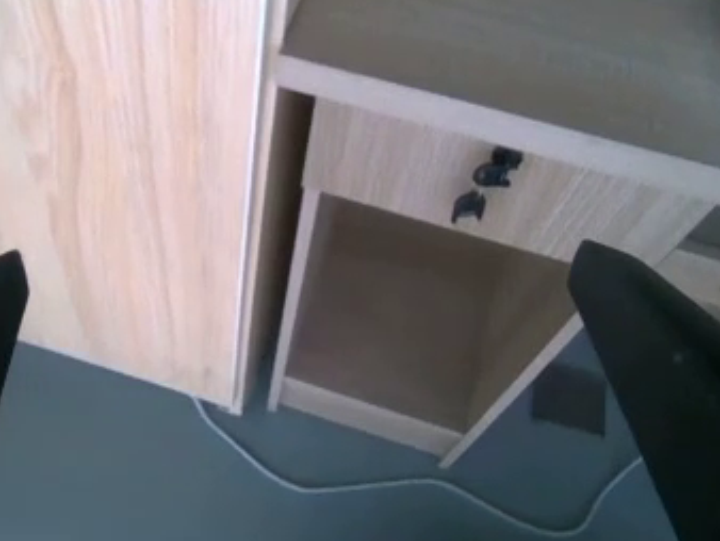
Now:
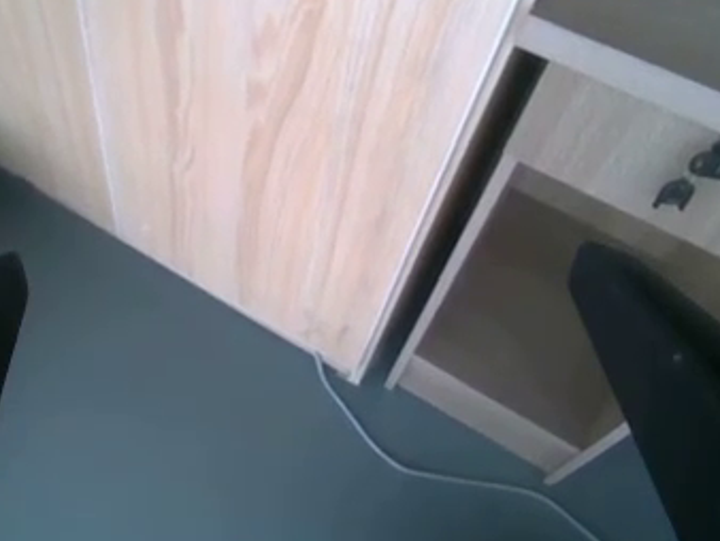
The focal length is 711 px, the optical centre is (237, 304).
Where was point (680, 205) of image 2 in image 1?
[477, 215]
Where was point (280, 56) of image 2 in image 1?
[49, 127]
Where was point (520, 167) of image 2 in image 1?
[324, 196]
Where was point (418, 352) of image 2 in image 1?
[288, 374]
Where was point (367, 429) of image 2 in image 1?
[258, 457]
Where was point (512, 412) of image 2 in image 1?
[391, 412]
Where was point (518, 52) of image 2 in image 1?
[283, 92]
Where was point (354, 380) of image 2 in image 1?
[235, 411]
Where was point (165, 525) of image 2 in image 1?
out of view
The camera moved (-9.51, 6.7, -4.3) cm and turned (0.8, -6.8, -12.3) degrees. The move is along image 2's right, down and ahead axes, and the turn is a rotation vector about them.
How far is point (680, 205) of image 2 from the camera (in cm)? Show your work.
Same point in image 1: (477, 215)
Lens distortion: small
Without the rotation = (477, 215) rotated by (-0.8, 6.8, 12.3) degrees = (588, 286)
Disparity in x = 588 - 680 = -92 px
Pixels from centre = 588 - 237 = 351 px
Depth = (focal length * move right - pixels from centre * move ahead) / disparity = (711 * (-9.51) - 351 * (-4.3)) / (-92) = (-6761.61 - (-1509.3)) / (-92) = -5252.31 / (-92) = 57.1 cm
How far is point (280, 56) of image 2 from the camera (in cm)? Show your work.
Same point in image 1: (49, 127)
Lens distortion: small
Without the rotation = (49, 127) rotated by (-0.8, 6.8, 12.3) degrees = (176, 115)
Disparity in x = 176 - 280 = -104 px
Pixels from centre = 176 - 237 = -61 px
Depth = (focal length * move right - pixels from centre * move ahead) / disparity = (711 * (-9.51) - (-61) * (-4.3)) / (-104) = (-6761.61 - 262.3) / (-104) = -7023.91 / (-104) = 67.5 cm
